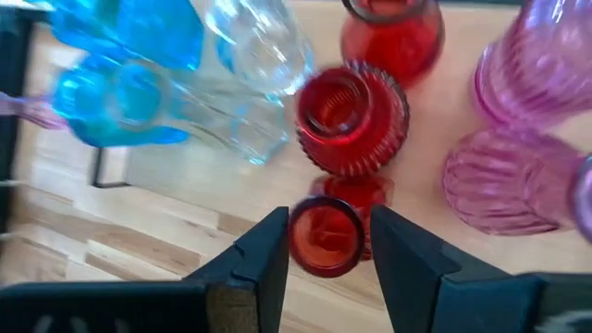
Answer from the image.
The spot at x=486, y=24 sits 21 centimeters from the camera.
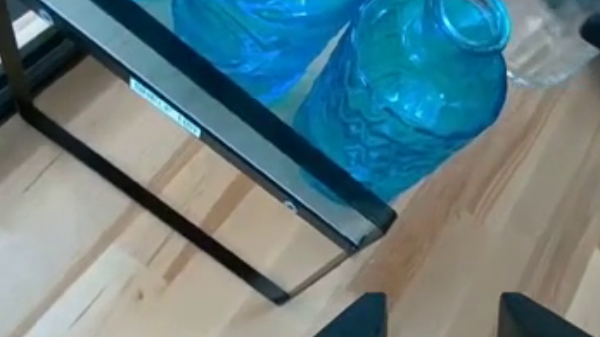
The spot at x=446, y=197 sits 45 centimeters from the camera.
